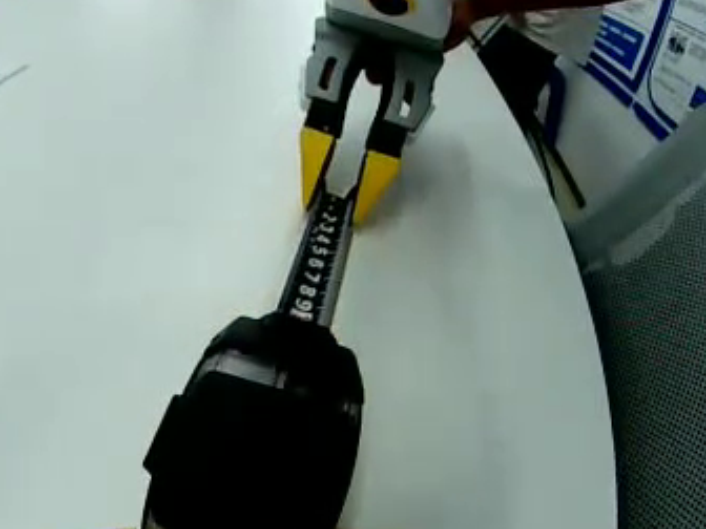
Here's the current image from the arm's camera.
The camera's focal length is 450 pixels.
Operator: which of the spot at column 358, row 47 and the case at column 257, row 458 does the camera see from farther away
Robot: spot at column 358, row 47
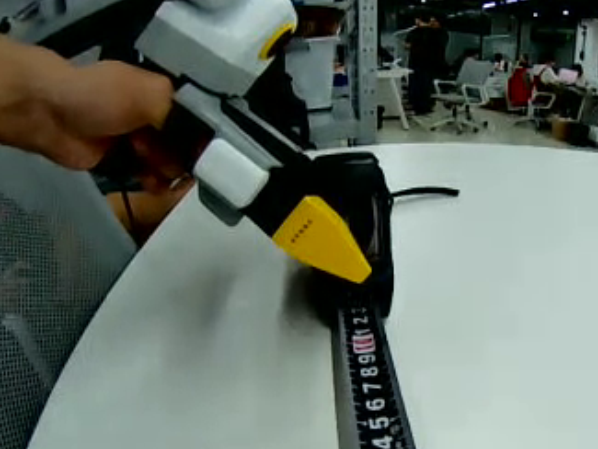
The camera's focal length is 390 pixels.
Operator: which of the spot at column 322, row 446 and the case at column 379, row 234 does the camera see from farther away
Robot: case at column 379, row 234
